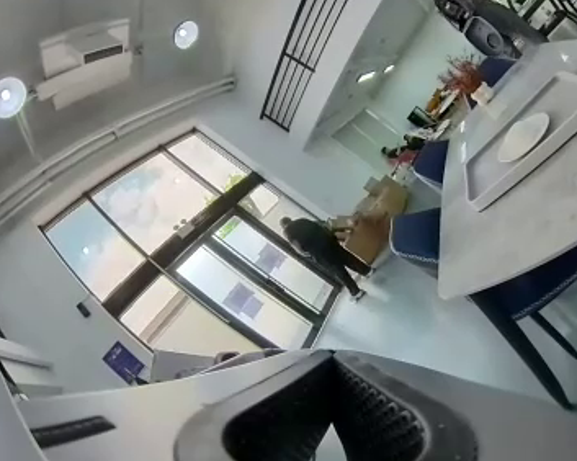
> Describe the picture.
A tilted view past a black gripper shows a bright, high-ceilinged room where a person in dark clothes leans over near cardboard boxes beside large windows, with a pale table holding a tray and plate on the right.
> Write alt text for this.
Tilted wide-angle view of a bright room with a person bending near cardboard boxes by tall glass doors, and a table with blue chairs at the right.
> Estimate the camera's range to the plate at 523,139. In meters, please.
Around 0.39 m.
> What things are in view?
A table with a tray and a white plate, dark blue chairs, cardboard boxes, a person in dark clothes, large windows, ceiling lights and black gripper fingers.
